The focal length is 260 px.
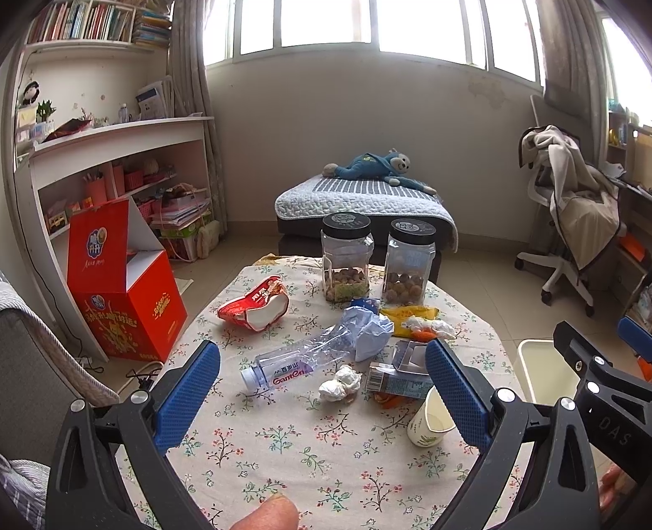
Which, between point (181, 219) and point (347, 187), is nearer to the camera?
point (347, 187)

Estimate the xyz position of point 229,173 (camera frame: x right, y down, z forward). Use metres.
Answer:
(-0.552, -0.532, 1.338)

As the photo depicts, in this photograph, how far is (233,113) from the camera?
1165mm

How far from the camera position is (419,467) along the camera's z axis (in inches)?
8.82

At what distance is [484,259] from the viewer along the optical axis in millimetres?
1228

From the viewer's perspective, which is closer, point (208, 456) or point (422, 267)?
point (208, 456)

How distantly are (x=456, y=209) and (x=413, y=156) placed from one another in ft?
1.24

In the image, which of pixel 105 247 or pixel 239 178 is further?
pixel 239 178

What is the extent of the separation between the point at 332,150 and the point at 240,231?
719mm

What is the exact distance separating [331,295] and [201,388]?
43.2cm

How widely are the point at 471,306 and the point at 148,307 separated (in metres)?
1.13

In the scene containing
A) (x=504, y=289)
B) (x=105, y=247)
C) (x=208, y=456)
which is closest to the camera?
(x=208, y=456)

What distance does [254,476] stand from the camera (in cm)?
21.7

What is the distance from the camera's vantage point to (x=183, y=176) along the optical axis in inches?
48.97

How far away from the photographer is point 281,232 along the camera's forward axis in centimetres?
85.7

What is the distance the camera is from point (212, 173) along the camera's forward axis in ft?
4.19

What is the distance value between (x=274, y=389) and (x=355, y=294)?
25.5 cm

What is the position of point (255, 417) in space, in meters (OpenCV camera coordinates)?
(-0.095, 0.206, 0.295)

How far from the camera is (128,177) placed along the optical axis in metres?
0.91

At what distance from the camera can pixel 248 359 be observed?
15.28 inches

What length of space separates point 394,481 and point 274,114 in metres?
1.45

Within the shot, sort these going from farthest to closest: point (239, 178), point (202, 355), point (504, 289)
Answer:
point (239, 178) > point (504, 289) > point (202, 355)

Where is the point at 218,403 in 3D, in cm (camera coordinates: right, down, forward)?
(-15.5, 19.9, 30.8)
